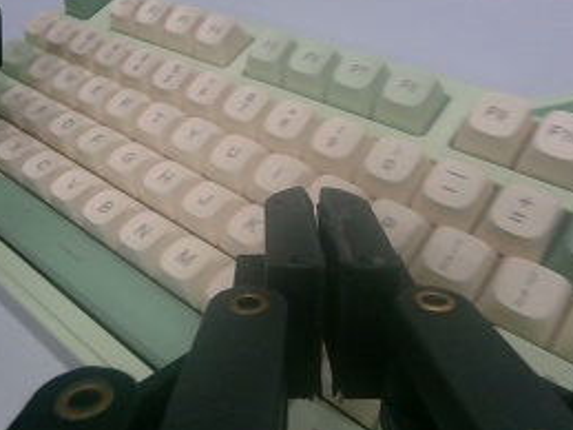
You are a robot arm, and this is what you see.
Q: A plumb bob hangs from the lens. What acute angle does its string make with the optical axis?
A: 39 deg
